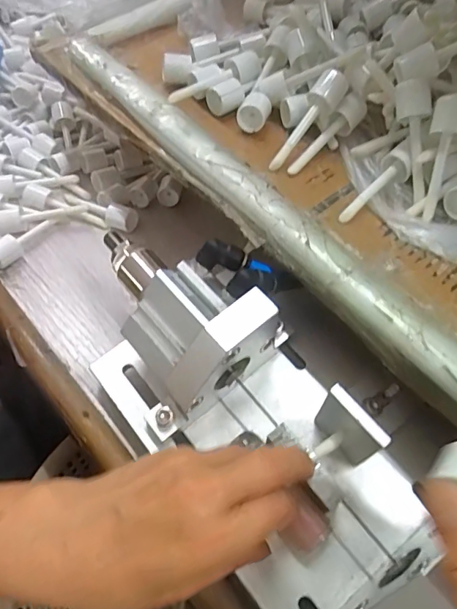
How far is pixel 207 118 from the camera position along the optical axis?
34.9cm

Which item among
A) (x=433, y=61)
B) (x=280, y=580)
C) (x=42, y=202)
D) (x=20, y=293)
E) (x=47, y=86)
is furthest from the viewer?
(x=47, y=86)

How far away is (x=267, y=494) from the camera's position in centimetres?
21.0

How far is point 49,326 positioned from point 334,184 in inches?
9.17

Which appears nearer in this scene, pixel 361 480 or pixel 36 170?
pixel 361 480

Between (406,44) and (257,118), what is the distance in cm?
10.5

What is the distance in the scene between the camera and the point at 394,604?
207 mm

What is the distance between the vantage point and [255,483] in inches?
8.17

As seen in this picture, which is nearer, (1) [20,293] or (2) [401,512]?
(2) [401,512]

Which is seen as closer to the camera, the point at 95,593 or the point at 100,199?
the point at 95,593

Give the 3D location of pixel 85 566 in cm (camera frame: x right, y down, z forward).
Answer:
(-5.9, 10.8, 19.5)

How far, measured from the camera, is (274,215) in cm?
27.9

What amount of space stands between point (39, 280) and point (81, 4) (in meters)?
0.297

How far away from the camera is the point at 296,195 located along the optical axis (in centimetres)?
31.2

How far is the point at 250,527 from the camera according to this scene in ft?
0.665

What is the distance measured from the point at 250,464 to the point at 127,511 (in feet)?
0.184

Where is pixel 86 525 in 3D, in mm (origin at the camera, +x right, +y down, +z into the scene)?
(-60, 94, 201)

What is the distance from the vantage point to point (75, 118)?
48.1 centimetres

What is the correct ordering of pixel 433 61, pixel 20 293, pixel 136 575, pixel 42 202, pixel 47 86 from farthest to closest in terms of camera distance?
pixel 47 86 > pixel 42 202 > pixel 20 293 > pixel 433 61 > pixel 136 575

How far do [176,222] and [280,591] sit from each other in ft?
1.017

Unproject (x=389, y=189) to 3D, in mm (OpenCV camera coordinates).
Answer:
(106, -76, 312)

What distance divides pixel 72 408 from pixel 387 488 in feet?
0.666

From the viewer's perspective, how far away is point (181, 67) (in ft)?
1.172
